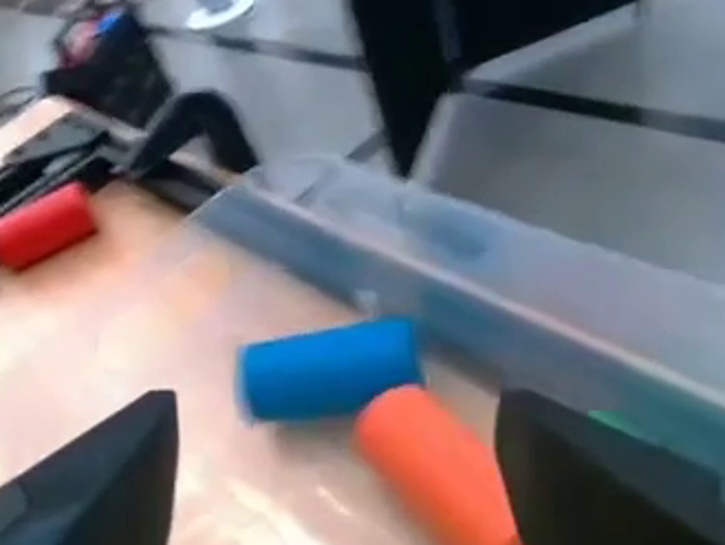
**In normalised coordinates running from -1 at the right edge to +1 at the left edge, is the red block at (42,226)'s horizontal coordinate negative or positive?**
positive

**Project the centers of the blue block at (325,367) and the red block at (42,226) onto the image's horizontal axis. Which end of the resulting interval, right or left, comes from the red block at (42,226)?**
left

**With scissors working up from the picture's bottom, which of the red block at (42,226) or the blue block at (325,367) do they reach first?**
the blue block

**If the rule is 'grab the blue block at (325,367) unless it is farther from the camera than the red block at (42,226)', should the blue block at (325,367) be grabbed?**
yes

